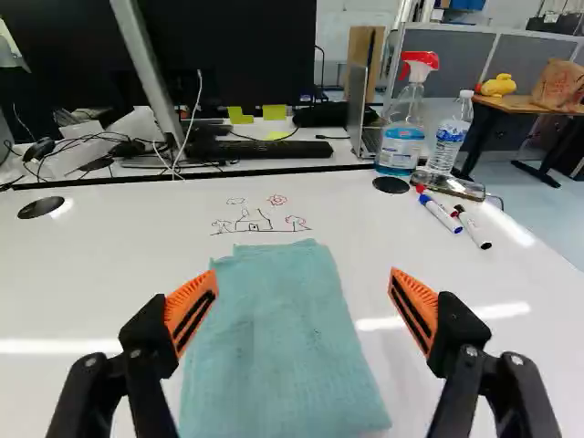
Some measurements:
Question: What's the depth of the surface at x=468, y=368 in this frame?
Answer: 9.6 centimeters

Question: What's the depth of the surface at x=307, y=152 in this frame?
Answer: 66.7 centimeters

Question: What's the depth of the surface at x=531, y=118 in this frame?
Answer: 204.6 centimeters

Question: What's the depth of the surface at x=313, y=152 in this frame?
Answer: 66.8 centimeters

